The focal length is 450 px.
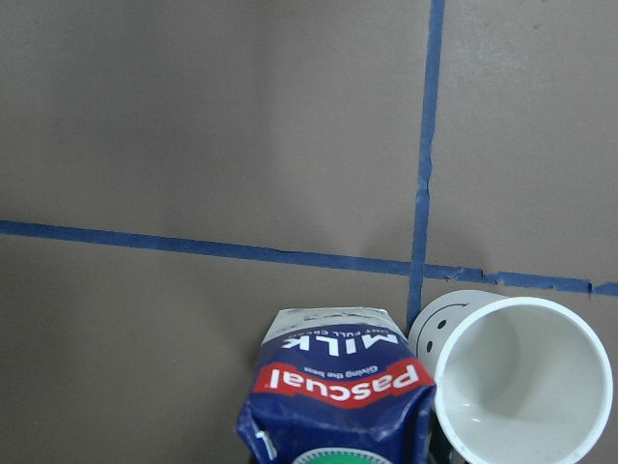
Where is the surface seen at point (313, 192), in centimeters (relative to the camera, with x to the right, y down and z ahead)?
(0.3, -3.0, 32.2)

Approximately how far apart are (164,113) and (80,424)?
22.8 cm

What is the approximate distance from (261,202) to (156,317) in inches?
4.31

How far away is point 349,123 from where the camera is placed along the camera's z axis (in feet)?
1.061

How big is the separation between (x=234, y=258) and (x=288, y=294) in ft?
0.151

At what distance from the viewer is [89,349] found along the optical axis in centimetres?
31.6

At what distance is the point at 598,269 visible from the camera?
32.3cm

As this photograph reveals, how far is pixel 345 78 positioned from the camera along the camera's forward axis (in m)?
0.324

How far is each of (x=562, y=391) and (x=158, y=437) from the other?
0.263 metres

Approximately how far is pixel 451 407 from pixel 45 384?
0.283 metres

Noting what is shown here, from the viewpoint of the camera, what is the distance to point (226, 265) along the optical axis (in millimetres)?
319

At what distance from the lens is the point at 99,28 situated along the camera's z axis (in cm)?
32.3

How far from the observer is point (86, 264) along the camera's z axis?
318mm

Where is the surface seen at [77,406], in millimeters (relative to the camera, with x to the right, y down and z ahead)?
(-163, 121, 315)

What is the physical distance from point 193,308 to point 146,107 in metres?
0.148

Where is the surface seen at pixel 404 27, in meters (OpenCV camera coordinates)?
(0.069, -0.150, 0.326)

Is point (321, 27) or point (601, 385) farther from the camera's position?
point (321, 27)

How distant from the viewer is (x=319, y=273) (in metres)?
0.320

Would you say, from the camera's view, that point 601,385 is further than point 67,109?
No

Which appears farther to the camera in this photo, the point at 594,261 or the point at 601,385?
the point at 594,261

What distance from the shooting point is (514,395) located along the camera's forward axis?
0.295 meters
